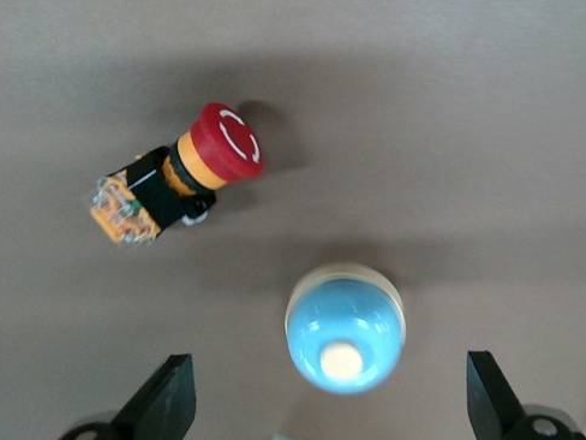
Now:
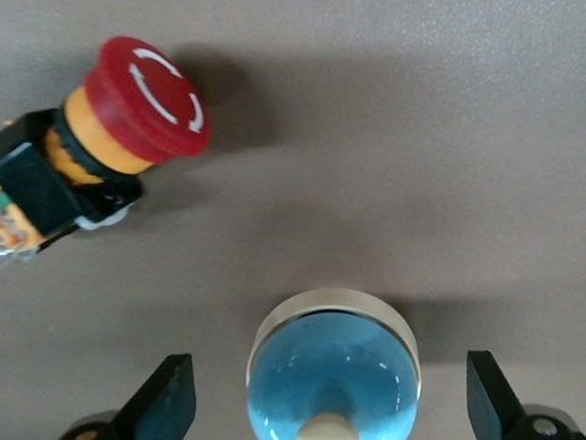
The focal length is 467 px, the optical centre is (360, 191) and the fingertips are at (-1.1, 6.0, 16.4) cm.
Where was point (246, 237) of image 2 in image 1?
[284, 228]
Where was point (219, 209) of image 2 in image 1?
[266, 210]
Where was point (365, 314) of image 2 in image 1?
[366, 281]
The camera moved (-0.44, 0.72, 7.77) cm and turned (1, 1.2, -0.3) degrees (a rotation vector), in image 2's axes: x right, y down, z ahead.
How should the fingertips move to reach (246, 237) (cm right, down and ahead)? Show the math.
In image 1: (284, 228)
Lens distortion: small
Without the rotation = (284, 228) rotated by (-1, -1.2, 0.3) degrees = (274, 236)
Parallax in x = 274 - 246 = 28 px
Pixels from centre = 274 - 360 = -86 px
Depth = (focal length × move right - pixels from centre × move ahead) / parallax = (467 × (-0.44) - (-86) × 7.77) / 28 = (-205.48 - (-668.22)) / 28 = 462.74 / 28 = 16.5 cm
Right of the camera = (x - centre x) × depth / focal length = (246 - 360) × 16.5 / 467 = -4.0 cm
Down from the camera = (y - centre y) × depth / focal length = (237 - 191) × 16.5 / 467 = 1.6 cm
From the fingertips = (right, down, depth) - fingertips = (-4.0, 1.6, 16.5) - (-1.1, 6.0, 16.4) = (-2.9, -4.4, 0.1) cm
Between the fingers? no
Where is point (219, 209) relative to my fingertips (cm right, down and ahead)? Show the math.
In image 1: (266, 210)
Lens distortion: small
Without the rotation = (266, 210) rotated by (-1, -1.2, 0.3) degrees = (256, 218)
Parallax in x = 256 - 219 = 37 px
Pixels from centre = 256 - 360 = -104 px
Depth = (focal length × move right - pixels from centre × move ahead) / parallax = (467 × (-0.44) - (-104) × 7.77) / 37 = (-205.48 - (-808.08)) / 37 = 602.6 / 37 = 16.3 cm
Right of the camera = (x - centre x) × depth / focal length = (219 - 360) × 16.3 / 467 = -4.9 cm
Down from the camera = (y - centre y) × depth / focal length = (209 - 191) × 16.3 / 467 = 0.6 cm
From the fingertips = (right, down, depth) - fingertips = (-4.9, 0.6, 16.3) - (-1.1, 6.0, 16.4) = (-3.8, -5.4, -0.1) cm
Between the fingers? no
